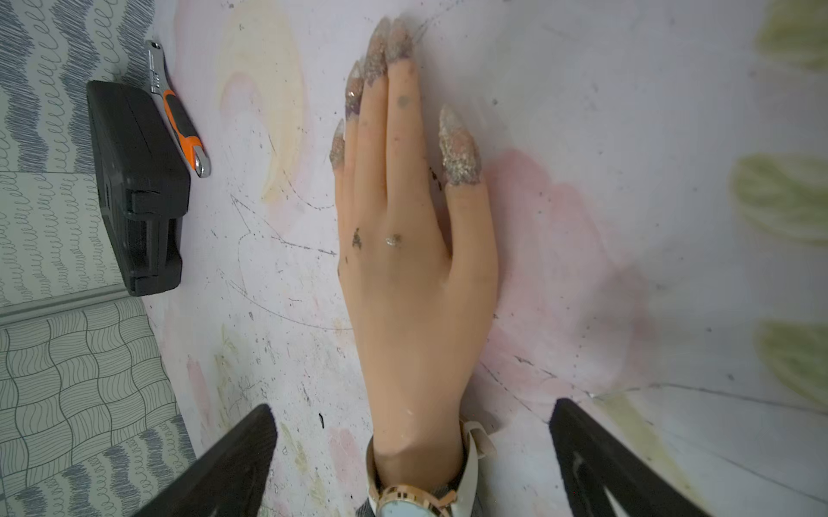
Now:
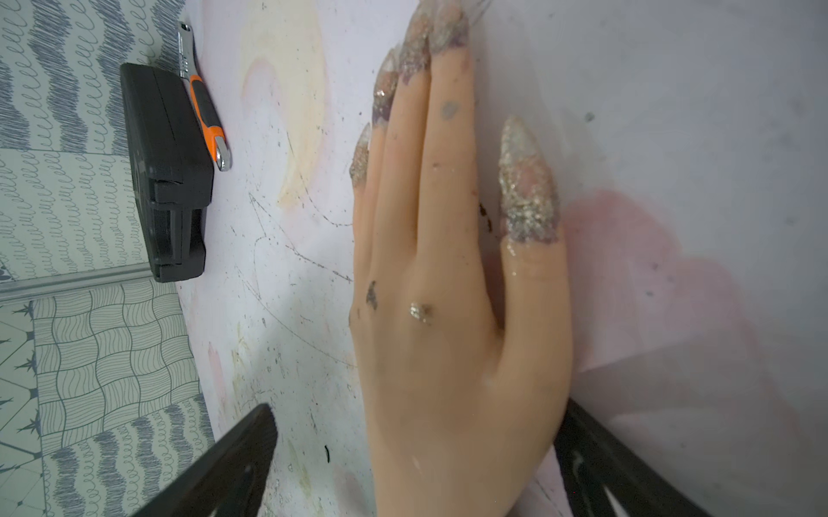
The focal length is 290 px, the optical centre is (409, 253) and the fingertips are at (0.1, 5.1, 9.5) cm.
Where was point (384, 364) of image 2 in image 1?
[369, 287]
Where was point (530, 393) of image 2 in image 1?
[471, 285]
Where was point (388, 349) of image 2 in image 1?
[371, 273]
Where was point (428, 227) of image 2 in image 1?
[394, 182]
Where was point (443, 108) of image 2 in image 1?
[399, 100]
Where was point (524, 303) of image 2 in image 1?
[462, 224]
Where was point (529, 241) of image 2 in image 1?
[461, 183]
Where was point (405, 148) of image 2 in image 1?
[373, 131]
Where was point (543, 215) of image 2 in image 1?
[469, 166]
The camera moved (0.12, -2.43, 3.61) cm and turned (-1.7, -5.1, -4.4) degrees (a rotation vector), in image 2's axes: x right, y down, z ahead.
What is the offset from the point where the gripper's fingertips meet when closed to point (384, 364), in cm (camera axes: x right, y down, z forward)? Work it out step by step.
In image 1: (369, 287)
Lens distortion: small
Corrected for the turn = (369, 287) rotated by (1.7, 5.1, 4.4) degrees = (393, 276)
Shift in y = 276 − 364 = -88 px
Pixels from centre = 276 − 253 = 23 px
Depth = (focal length × move down − pixels from centre × move ahead) ÷ shift = (290 × (-2.43) − 23 × 3.61) ÷ (-88) = (-704.7 − 83.03) ÷ (-88) = -787.73 ÷ (-88) = 9.0 cm
Right of the camera ≈ -0.8 cm
Down from the camera ≈ 3.2 cm
Offset = (right, down, depth) − fingertips = (-0.8, 3.2, 9.0) − (0.1, 5.1, 9.5) = (-0.9, -1.9, -0.5) cm
Is that point where the fingertips would close? no
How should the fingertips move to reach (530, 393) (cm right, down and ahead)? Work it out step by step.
In image 1: (471, 285)
Lens distortion: small
Corrected for the turn = (471, 285) rotated by (1.7, 5.1, 4.4) degrees = (496, 283)
Shift in y = 283 − 393 = -110 px
Pixels from centre = 283 − 253 = 30 px
Depth = (focal length × move down − pixels from centre × move ahead) ÷ shift = (290 × (-2.43) − 30 × 3.61) ÷ (-110) = (-704.7 − 108.3) ÷ (-110) = -813 ÷ (-110) = 7.4 cm
Right of the camera ≈ 3.1 cm
Down from the camera ≈ 3.4 cm
Offset = (right, down, depth) − fingertips = (3.1, 3.4, 7.4) − (0.1, 5.1, 9.5) = (3.0, -1.7, -2.1) cm
Is that point where the fingertips would close? no
